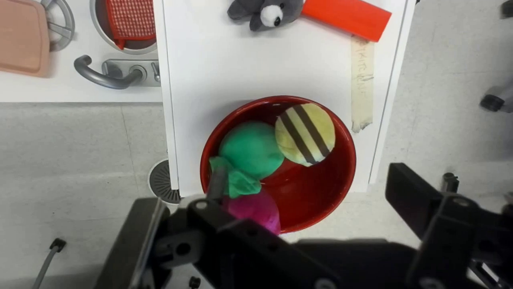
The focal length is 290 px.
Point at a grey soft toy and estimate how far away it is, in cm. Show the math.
Location: (264, 12)
Edges: (228, 15), (299, 15)
Apparent size = 299 - 228 = 71 px
True size: about 6.5 cm
Depth = focal length * true size / apparent size = 290 * 6.5 / 71 = 26.5 cm
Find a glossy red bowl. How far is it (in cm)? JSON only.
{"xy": [312, 196], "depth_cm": 34.4}
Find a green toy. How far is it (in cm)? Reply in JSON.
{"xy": [252, 150], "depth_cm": 27.5}
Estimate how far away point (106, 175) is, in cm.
121.4
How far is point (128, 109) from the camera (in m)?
1.117
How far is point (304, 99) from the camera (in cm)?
27.2
